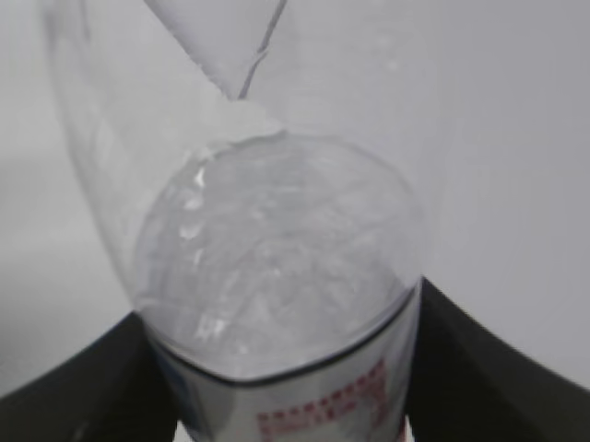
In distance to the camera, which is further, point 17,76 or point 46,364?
point 17,76

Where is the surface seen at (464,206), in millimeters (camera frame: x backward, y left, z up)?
(-340, -125, -2)

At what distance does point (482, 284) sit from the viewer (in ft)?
1.139

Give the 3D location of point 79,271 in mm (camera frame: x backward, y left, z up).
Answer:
(-272, 130, -40)

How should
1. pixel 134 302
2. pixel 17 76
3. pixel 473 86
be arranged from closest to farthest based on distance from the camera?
pixel 134 302 < pixel 473 86 < pixel 17 76

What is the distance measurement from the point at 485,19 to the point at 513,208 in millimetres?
129

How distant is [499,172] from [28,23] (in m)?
0.433

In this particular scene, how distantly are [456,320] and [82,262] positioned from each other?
24.6cm

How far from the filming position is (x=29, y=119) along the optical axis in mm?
342

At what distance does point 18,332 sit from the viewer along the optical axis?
234 millimetres

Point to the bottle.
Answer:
(277,239)

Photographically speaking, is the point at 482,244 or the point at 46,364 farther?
the point at 482,244

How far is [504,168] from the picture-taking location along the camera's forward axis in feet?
1.025

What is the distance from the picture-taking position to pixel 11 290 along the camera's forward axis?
248mm

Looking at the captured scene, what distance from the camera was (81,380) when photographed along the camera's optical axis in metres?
0.071

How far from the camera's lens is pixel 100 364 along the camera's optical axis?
7.6cm

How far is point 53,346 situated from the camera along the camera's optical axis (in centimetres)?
23.6

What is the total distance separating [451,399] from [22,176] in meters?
0.313
